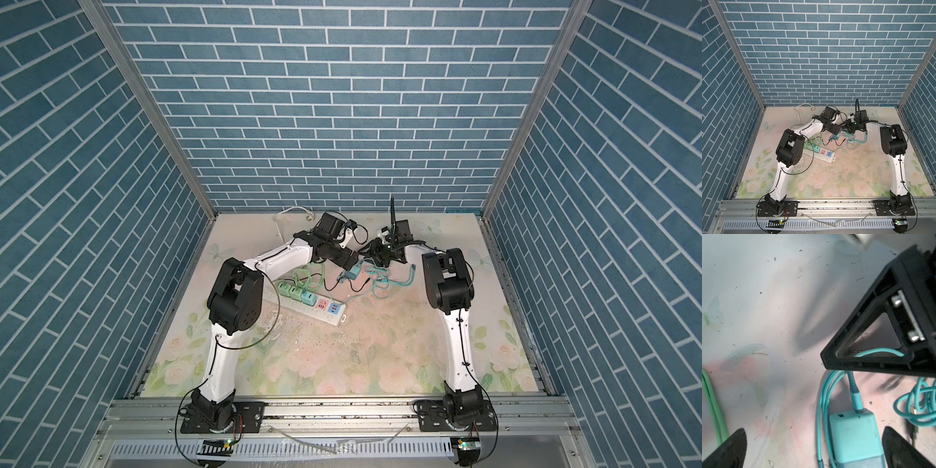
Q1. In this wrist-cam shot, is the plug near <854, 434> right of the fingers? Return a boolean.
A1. True

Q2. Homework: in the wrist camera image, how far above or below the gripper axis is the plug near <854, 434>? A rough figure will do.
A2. 41 millimeters down in the wrist view.

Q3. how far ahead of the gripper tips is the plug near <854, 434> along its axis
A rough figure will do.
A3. 28 millimeters.

